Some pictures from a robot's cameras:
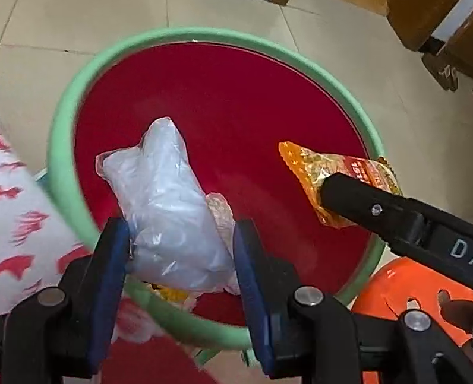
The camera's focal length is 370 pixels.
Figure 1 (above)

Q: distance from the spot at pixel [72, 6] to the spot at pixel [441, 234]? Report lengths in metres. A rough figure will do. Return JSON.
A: {"result_m": 1.16}
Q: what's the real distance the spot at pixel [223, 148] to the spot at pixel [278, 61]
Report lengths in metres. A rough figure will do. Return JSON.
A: {"result_m": 0.12}
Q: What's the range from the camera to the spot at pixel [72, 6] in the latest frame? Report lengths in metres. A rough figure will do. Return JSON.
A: {"result_m": 0.93}
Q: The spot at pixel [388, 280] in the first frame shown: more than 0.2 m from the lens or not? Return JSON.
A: {"result": true}
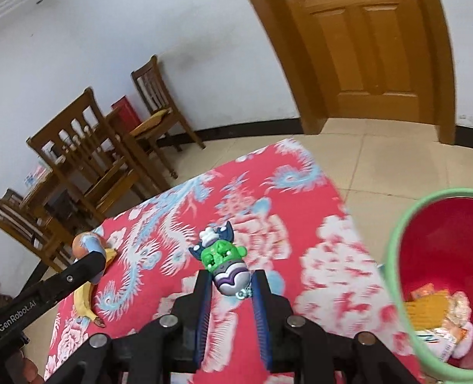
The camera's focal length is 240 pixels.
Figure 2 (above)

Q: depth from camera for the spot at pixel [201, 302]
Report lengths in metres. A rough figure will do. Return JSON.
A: {"result_m": 0.09}
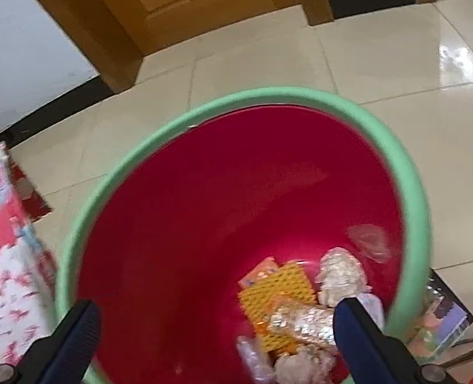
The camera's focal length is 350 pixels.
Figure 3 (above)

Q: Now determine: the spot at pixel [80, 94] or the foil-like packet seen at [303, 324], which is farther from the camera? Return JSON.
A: {"result": "spot at pixel [80, 94]"}
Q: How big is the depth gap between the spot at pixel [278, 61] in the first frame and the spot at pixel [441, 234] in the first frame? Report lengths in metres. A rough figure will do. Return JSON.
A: {"result_m": 0.19}
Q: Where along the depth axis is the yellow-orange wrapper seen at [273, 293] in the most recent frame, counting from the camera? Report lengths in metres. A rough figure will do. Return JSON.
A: {"result_m": 0.37}
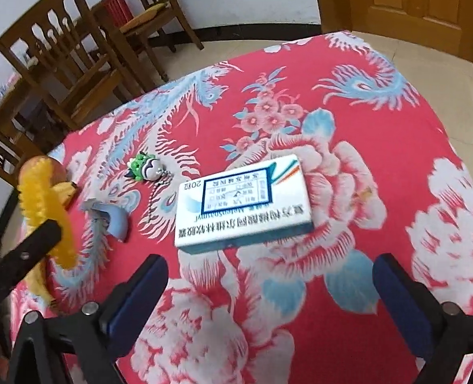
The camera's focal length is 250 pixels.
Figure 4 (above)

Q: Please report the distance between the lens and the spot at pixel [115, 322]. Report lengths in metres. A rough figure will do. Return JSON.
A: {"result_m": 0.07}
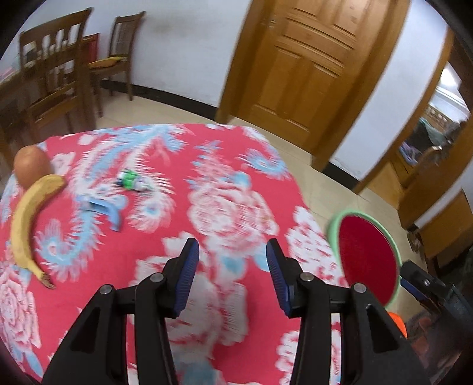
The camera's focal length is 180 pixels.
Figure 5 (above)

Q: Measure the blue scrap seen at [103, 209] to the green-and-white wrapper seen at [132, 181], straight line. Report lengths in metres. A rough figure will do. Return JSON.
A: {"result_m": 0.05}
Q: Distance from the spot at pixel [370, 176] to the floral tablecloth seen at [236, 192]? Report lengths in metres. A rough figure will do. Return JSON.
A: {"result_m": 1.48}
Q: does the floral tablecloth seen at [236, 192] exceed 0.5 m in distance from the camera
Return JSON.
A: {"result": false}
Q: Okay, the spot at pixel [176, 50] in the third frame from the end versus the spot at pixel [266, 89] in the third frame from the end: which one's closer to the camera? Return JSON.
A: {"result": "spot at pixel [266, 89] in the third frame from the end"}
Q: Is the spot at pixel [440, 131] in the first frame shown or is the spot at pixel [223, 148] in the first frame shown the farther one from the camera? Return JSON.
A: {"result": "spot at pixel [440, 131] in the first frame shown"}
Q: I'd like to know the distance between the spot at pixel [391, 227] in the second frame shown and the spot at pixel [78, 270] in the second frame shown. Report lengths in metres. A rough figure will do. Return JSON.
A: {"result_m": 0.97}
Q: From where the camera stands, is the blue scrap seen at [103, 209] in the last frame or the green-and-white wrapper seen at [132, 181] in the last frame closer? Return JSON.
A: {"result": "blue scrap"}
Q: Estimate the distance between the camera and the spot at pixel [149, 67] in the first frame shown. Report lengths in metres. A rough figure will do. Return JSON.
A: {"result_m": 0.27}
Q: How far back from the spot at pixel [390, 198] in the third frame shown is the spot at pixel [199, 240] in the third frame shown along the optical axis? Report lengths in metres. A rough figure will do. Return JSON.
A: {"result_m": 0.17}
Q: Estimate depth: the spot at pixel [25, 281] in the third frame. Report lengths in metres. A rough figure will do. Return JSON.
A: {"result_m": 0.23}
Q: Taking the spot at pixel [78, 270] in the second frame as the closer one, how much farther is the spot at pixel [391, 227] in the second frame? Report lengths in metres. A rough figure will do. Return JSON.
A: {"result_m": 0.63}
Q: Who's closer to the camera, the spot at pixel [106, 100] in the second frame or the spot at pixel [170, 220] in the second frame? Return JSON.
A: {"result": "spot at pixel [170, 220] in the second frame"}
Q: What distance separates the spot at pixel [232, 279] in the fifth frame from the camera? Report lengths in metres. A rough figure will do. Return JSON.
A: {"result_m": 0.18}
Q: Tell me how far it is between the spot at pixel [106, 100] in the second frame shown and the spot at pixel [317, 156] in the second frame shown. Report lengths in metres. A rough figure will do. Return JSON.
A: {"result_m": 2.47}
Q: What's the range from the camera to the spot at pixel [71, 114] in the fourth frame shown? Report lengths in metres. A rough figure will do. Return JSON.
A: {"result_m": 0.88}
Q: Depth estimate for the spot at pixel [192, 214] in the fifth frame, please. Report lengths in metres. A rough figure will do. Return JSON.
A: {"result_m": 0.22}
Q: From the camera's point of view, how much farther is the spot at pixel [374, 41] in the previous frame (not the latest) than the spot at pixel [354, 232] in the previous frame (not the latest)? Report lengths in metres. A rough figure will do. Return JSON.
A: {"result_m": 0.90}
